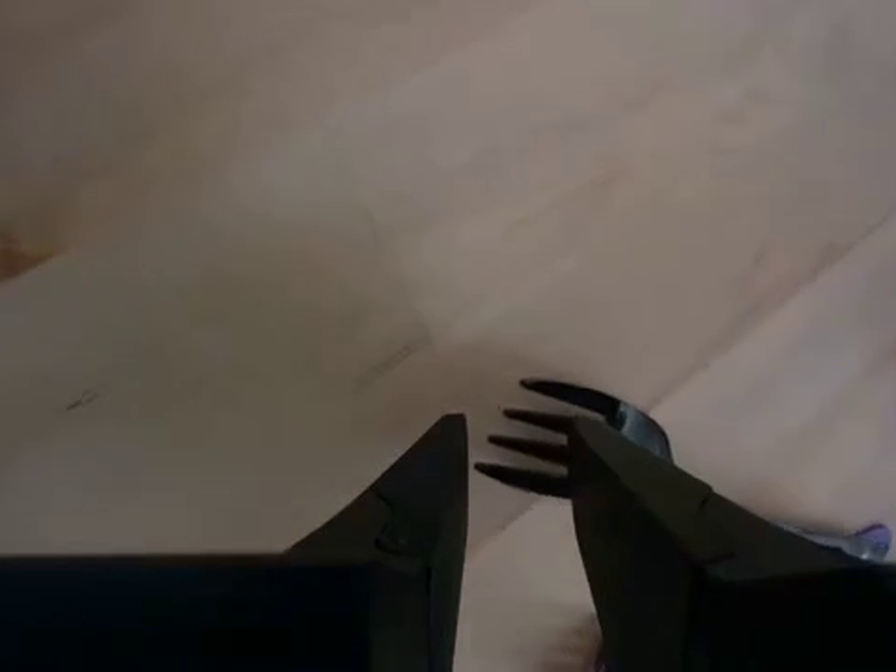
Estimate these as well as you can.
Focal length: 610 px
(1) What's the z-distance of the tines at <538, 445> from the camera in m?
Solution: 0.135 m
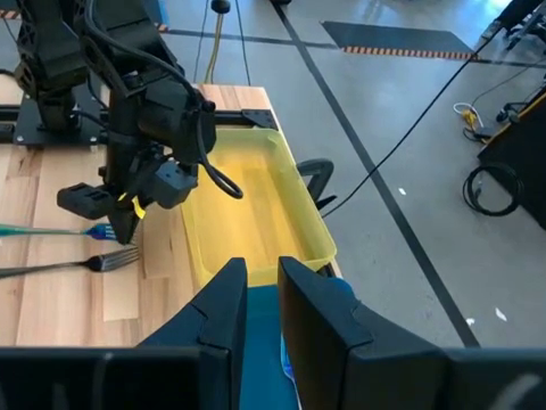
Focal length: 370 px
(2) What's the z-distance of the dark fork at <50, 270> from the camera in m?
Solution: 0.463 m
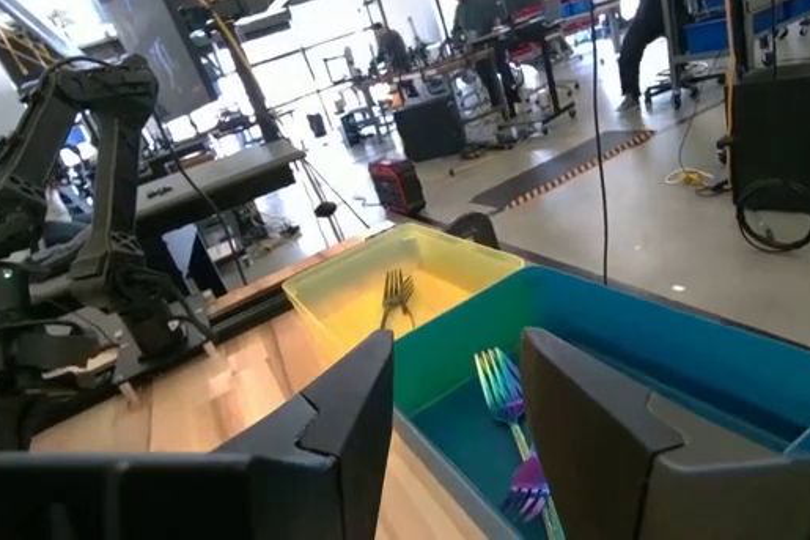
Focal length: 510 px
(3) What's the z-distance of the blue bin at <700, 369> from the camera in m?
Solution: 0.334 m
